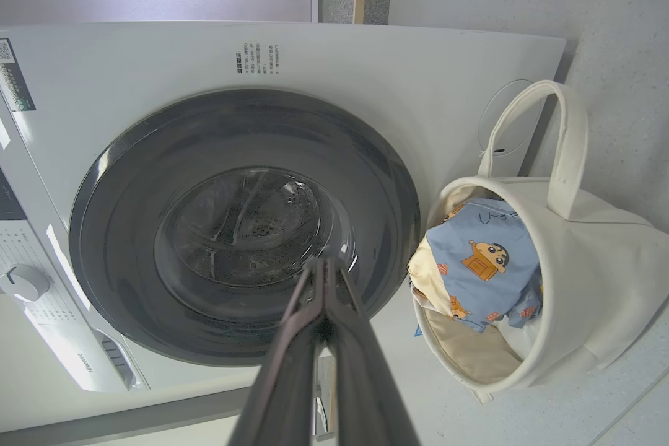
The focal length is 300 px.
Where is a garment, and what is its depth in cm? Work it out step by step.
Position in the image: (480, 246)
Endpoints: (445, 222), (522, 324)
Size in the image = √((522 − 445)² + (324 − 222)²) = 128 px
Actual size ≈ 17.0 cm
Depth = focal length × actual size ÷ size in the image = 300 × 17.0 ÷ 128 = 39.8 cm
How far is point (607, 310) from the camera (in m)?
0.312
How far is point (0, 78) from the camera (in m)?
0.296
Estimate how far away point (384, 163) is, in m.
0.389
